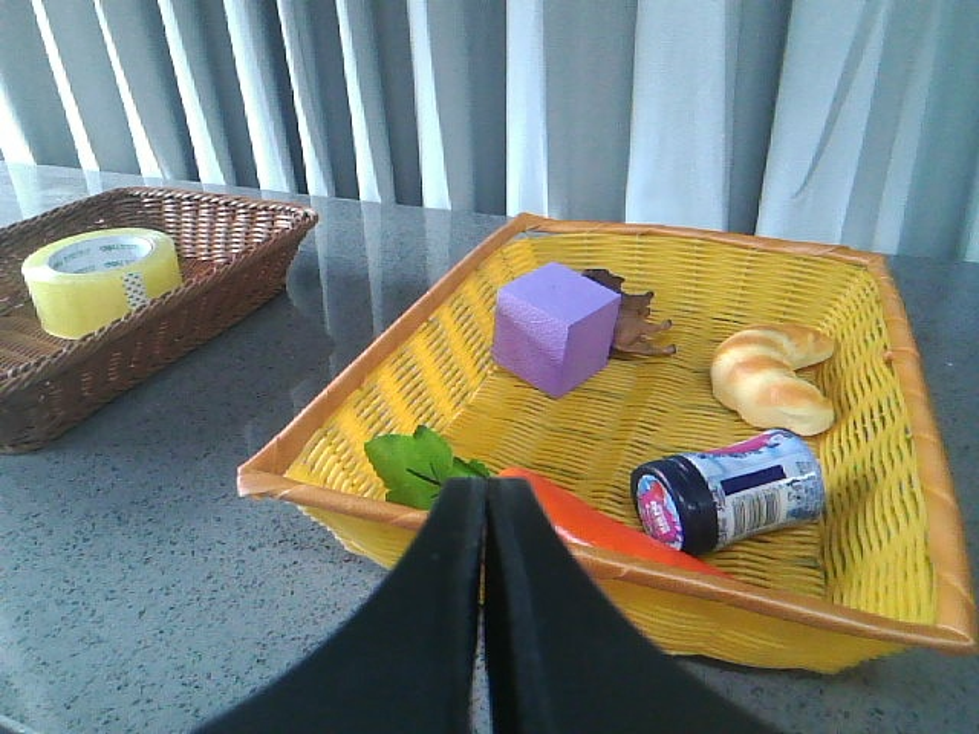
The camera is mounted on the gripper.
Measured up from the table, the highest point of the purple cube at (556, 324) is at 72 millimeters.
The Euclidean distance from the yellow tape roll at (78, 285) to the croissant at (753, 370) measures 485 millimeters.
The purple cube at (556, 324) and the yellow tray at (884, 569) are 225 millimeters apart.
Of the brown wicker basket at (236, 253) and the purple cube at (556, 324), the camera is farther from the brown wicker basket.
